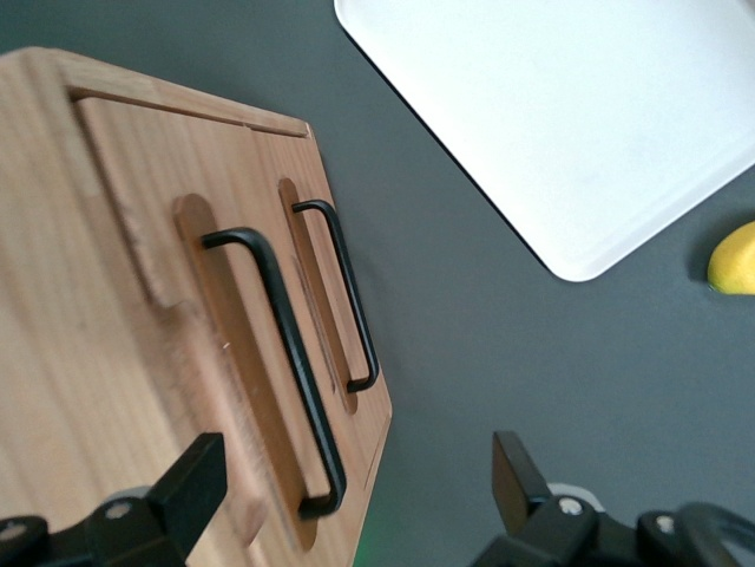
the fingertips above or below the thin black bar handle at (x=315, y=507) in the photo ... above
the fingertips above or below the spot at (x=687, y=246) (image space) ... below
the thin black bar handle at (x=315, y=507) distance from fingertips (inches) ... 5
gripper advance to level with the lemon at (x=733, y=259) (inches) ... 10
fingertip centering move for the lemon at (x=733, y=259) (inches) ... 13 right, then 2 up
